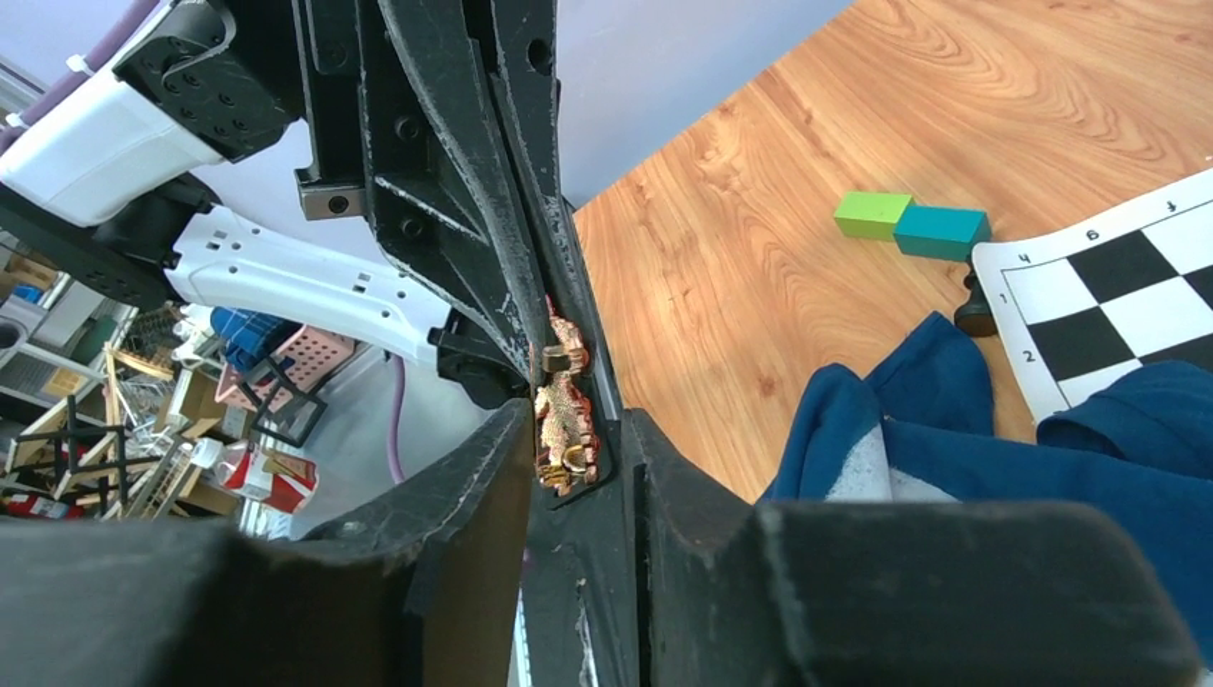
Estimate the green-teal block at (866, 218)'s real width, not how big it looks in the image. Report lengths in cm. Maybe 4.4 centimetres.
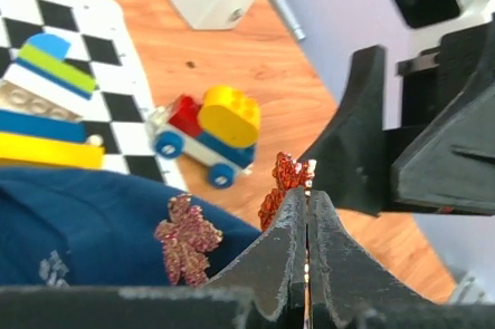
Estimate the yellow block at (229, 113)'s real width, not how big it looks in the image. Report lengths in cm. Maybe 6.1 centimetres.
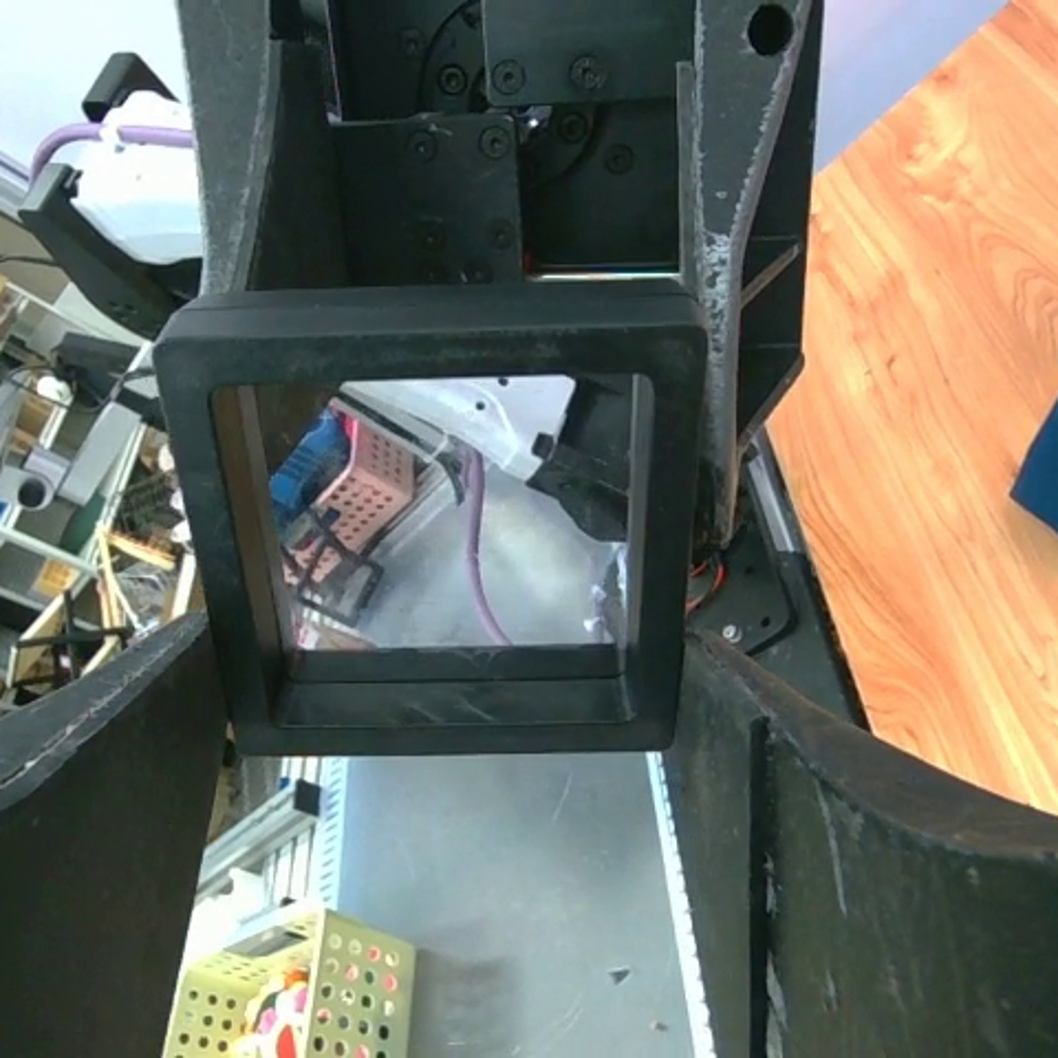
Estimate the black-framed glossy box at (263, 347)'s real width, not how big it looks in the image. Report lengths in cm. Maybe 6.7 centimetres.
